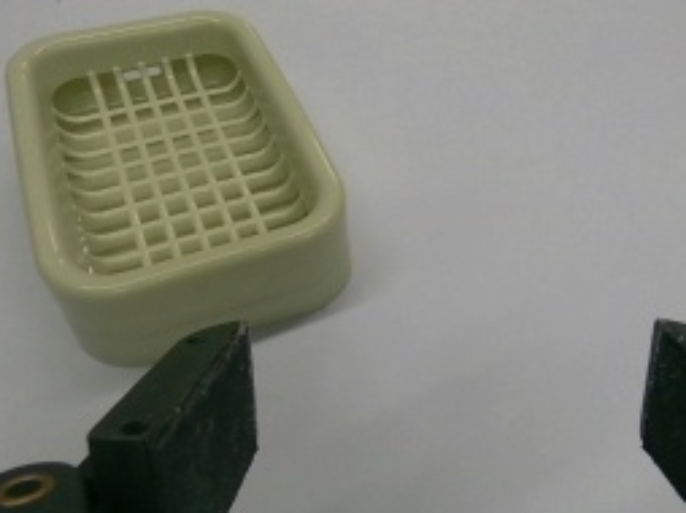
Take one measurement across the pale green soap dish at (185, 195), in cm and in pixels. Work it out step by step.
Actual size ≈ 8.3 cm
Opposite edges: (27, 212), (324, 159)
Size in the image = √((324 - 27)² + (212 - 159)²) = 302 px
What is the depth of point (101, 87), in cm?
21.1
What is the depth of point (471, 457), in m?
0.160
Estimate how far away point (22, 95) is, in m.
0.186
